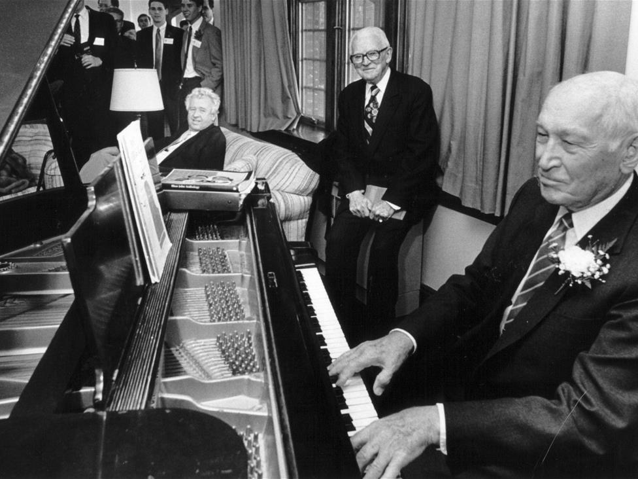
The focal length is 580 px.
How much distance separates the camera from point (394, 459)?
1.17 m

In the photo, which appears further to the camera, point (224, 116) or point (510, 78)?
point (224, 116)

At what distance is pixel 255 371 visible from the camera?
4.46 feet

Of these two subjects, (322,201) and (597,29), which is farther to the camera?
(322,201)

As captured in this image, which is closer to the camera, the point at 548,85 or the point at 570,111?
the point at 570,111

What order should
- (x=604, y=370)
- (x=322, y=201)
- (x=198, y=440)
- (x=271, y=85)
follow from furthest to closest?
(x=271, y=85)
(x=322, y=201)
(x=604, y=370)
(x=198, y=440)

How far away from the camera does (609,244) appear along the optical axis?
143 cm

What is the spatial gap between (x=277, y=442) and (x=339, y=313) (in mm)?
2771

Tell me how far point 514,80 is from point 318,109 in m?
3.00

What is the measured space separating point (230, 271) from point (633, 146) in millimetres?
1218

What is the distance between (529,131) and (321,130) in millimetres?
2968

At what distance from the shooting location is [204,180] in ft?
7.54

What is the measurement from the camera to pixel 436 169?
3689 mm

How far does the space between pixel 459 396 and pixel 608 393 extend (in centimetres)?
61

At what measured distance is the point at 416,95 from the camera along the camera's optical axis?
3.54 meters

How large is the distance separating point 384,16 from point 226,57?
363 centimetres

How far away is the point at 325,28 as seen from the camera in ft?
16.4

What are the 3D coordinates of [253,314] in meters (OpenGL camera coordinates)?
(-0.18, -0.21, -1.63)

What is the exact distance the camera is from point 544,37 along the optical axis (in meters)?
2.70

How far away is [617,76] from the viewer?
1.43 m

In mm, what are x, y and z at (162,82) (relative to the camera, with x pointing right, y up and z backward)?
(-1893, 1901, -7033)

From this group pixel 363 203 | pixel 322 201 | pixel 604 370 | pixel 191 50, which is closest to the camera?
pixel 604 370

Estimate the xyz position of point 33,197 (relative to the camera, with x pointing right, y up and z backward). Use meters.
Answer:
(-1.14, 0.17, -2.32)
